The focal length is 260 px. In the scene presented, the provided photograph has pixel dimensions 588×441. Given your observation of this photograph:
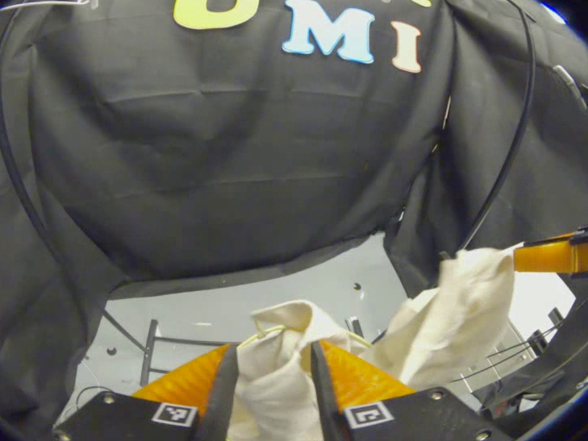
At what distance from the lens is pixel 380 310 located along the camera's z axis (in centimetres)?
115.0

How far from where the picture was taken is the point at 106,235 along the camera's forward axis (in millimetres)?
814

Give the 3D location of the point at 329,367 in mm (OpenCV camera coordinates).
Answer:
(21, 90, 118)

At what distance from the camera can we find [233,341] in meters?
0.917

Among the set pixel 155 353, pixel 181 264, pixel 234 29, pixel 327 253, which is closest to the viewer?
pixel 234 29

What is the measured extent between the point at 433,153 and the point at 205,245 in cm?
126.0

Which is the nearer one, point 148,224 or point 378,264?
point 148,224

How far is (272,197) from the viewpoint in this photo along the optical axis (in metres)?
1.008

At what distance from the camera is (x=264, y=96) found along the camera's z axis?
0.759 metres

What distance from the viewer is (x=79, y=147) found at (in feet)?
1.964

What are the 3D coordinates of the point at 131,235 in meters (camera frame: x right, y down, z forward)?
(-0.630, 0.067, 0.863)

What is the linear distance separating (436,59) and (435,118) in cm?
34.9

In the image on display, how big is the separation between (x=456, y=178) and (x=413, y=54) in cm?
68.9

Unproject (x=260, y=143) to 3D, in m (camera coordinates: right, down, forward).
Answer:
(-0.114, -0.306, 0.854)

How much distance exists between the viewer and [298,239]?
1228 mm

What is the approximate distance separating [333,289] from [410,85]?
1.144m

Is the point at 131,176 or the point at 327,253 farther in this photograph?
the point at 327,253

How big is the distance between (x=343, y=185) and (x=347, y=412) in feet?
3.665

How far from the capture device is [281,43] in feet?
2.159

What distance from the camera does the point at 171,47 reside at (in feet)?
1.781

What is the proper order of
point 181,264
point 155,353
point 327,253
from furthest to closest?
point 327,253 → point 181,264 → point 155,353

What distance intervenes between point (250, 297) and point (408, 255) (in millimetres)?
922

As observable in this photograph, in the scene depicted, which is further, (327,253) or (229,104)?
(327,253)
